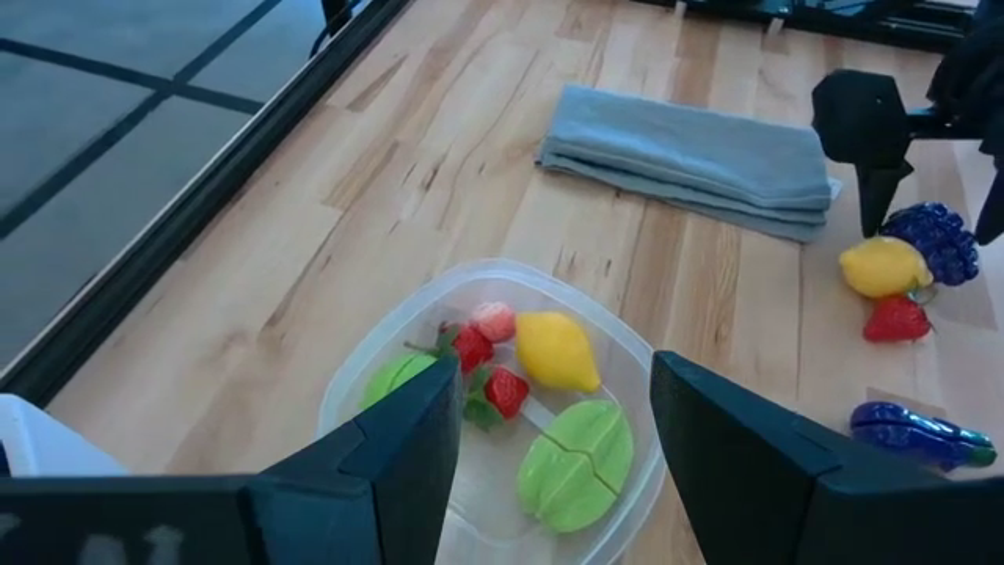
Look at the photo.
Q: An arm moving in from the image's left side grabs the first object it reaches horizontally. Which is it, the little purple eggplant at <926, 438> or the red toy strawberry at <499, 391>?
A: The red toy strawberry
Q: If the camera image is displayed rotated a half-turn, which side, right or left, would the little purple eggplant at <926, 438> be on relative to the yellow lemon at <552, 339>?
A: Left
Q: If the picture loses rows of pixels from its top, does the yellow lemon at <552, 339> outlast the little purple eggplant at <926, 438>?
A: No
